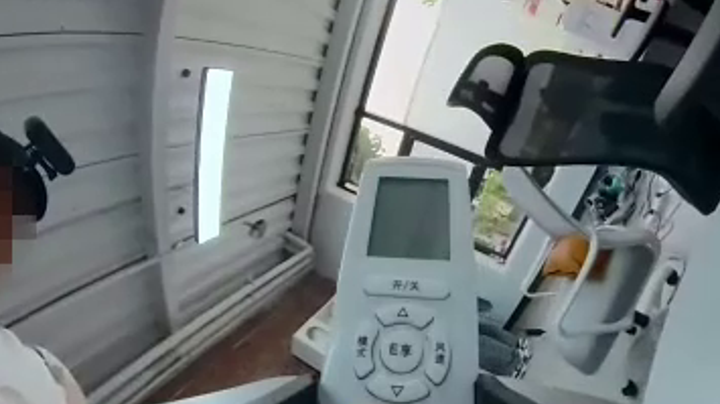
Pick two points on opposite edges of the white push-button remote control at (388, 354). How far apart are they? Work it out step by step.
Physical size: about 4.6 cm
Endpoints: (332, 351), (475, 361)
Size in the image = sqrt((475 - 332)^2 + (361 - 351)^2) = 143 px
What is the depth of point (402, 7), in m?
2.828
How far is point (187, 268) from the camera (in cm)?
222.9
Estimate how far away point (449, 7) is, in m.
2.678
